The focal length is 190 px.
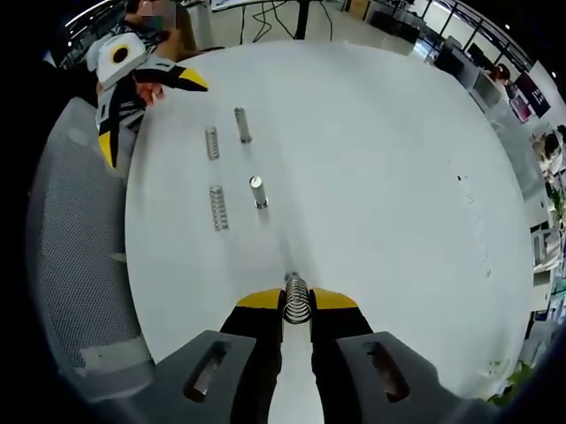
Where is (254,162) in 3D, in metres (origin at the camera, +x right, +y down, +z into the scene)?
(-0.046, -0.061, 0.231)

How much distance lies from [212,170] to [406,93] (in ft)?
1.461

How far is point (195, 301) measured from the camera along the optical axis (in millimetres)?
175

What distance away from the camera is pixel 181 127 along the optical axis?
0.248 metres

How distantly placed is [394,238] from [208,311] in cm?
23.9

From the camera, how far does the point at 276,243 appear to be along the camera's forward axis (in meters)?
0.201

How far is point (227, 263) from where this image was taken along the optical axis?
0.627 ft

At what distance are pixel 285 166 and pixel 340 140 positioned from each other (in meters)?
0.091

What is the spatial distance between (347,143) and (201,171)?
20.5 centimetres

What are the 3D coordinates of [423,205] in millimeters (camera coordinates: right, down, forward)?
(196, -6, 227)

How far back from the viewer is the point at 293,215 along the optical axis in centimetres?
21.2

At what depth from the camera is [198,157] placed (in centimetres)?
23.1

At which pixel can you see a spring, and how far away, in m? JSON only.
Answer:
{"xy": [298, 303], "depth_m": 0.107}

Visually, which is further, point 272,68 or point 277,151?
point 272,68

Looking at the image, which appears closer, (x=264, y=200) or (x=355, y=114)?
(x=264, y=200)

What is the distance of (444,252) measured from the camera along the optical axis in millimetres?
206

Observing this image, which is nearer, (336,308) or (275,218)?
(336,308)

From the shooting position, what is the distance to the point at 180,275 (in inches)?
7.20
